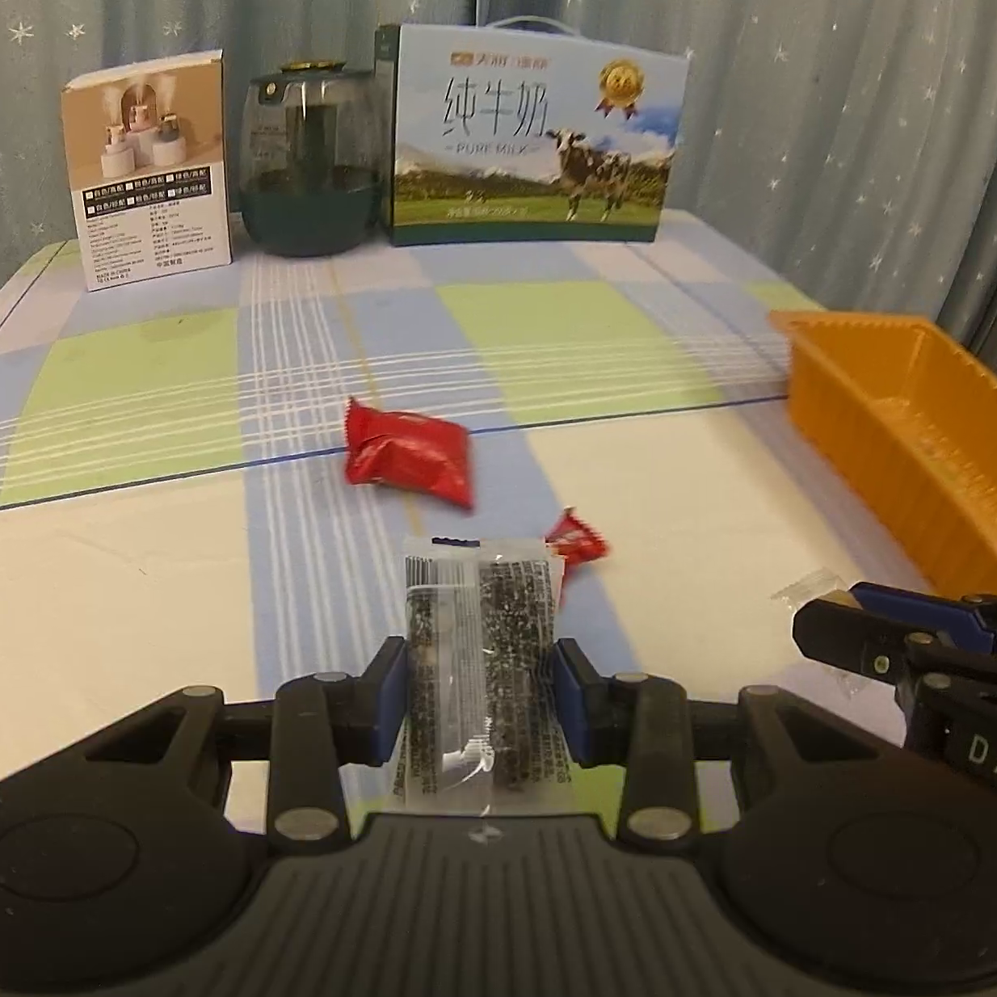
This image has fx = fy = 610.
1. If one arm comes in from the left edge of the photo and another from the right, which arm is farther from the orange tray @ x=927, y=436, left or right?
left
2. With x growing to the right, is centre_x minus the orange tray @ x=927, y=436's x less than zero?
yes
